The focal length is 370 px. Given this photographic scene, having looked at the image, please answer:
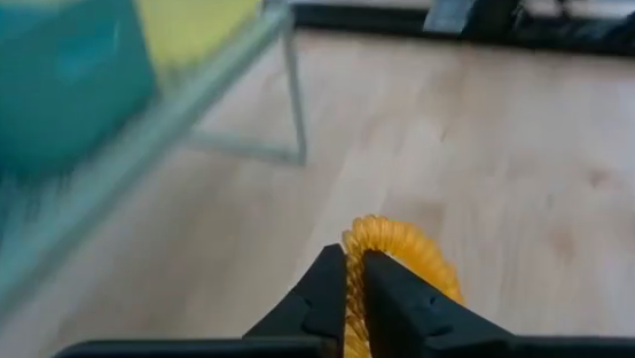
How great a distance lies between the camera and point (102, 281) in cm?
27.9

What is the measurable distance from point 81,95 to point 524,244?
0.287m

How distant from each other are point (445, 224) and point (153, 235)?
238 mm

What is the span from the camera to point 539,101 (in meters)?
0.391

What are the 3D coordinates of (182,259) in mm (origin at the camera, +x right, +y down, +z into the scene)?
(-105, 63, 287)

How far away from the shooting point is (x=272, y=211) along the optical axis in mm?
315

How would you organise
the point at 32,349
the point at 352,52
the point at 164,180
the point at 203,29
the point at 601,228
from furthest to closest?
the point at 352,52
the point at 164,180
the point at 601,228
the point at 32,349
the point at 203,29

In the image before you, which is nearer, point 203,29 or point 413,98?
point 203,29

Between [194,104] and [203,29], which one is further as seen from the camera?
[203,29]

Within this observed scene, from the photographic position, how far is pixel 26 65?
128mm

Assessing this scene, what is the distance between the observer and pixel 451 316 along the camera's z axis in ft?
0.209

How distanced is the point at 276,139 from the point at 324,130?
5.1 cm

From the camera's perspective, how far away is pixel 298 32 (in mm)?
555

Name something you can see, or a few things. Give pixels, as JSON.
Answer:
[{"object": "yellow-orange coiled ring band", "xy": [405, 255]}]

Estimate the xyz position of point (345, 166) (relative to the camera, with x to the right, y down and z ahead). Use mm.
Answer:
(26, -11, 345)

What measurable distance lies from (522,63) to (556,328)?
1.088ft

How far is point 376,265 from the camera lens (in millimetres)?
89

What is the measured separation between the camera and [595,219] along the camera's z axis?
0.918 ft
